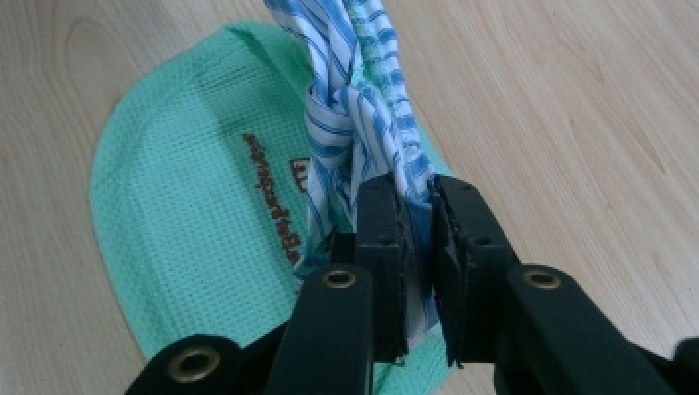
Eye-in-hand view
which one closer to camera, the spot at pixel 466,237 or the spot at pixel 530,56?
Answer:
The spot at pixel 466,237 is closer.
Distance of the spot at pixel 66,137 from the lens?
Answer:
The depth is 0.172 m.
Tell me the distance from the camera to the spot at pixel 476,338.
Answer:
Looks like 0.073 m.
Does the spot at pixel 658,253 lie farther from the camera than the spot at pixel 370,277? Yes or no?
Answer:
Yes.
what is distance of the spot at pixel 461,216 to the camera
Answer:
Depth: 0.079 m.
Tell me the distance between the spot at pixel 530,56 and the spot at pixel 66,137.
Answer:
Roughly 0.254 m.
